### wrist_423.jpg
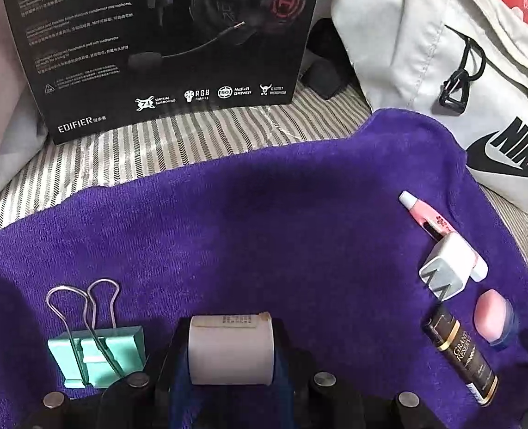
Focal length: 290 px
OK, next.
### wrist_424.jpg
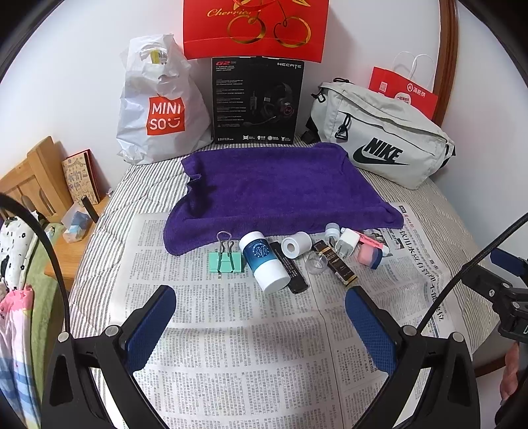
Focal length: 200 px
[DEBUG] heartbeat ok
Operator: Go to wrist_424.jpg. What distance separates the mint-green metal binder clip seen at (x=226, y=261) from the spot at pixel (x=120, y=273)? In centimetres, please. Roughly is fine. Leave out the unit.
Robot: 16
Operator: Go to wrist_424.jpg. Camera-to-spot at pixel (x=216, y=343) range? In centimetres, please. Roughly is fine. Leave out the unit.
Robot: 19
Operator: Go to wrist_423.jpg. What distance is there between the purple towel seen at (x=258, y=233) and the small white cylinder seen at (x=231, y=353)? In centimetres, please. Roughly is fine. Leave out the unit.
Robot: 7
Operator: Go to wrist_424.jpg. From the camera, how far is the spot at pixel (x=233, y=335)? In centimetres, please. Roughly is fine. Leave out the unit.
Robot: 20
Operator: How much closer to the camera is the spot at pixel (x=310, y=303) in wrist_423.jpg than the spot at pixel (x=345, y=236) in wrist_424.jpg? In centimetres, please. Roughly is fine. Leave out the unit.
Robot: 14
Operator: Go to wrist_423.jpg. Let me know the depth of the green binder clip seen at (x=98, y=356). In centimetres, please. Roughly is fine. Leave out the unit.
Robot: 9
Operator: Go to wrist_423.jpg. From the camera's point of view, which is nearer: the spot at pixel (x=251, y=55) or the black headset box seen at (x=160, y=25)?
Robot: black headset box seen at (x=160, y=25)
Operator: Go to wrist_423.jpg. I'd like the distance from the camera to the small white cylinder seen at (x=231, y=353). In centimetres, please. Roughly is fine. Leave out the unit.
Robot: 9
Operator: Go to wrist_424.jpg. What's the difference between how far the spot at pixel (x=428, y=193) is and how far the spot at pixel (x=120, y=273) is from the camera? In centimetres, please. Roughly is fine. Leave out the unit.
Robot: 19
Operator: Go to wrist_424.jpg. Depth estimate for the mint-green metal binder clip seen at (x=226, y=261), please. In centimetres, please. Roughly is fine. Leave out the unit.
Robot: 25
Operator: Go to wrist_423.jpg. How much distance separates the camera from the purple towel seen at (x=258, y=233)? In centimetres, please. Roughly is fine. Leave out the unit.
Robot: 15
